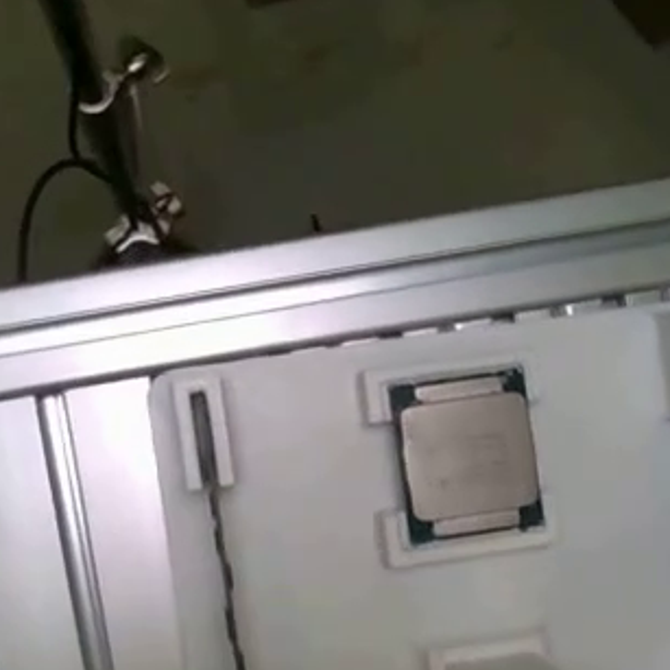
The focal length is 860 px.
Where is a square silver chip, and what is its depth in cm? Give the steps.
Location: (468, 444)
Endpoints: (458, 383), (479, 530)
Apparent size = sqrt((479 - 458)^2 + (530 - 383)^2) = 148 px
Actual size: about 4.8 cm
Depth = focal length * actual size / apparent size = 860 * 4.8 / 148 = 27.9 cm
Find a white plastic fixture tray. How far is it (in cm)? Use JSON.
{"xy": [343, 620], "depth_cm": 28.9}
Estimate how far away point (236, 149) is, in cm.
114.5
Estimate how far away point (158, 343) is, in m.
0.295
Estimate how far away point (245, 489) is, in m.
0.289
